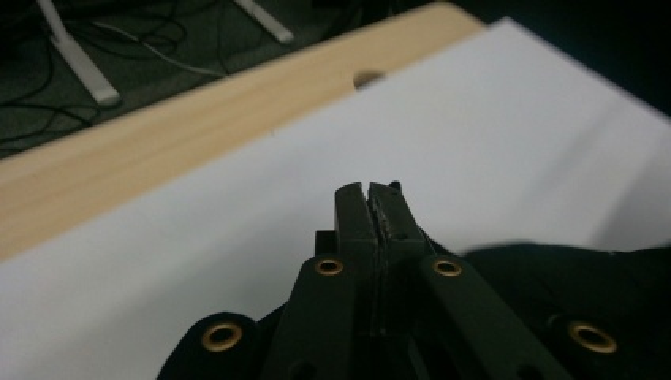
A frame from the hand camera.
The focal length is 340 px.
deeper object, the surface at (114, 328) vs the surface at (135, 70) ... The surface at (135, 70)
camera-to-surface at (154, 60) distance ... 1.301m
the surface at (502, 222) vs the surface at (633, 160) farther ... The surface at (633, 160)
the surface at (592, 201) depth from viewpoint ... 0.303m
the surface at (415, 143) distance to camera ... 0.308m
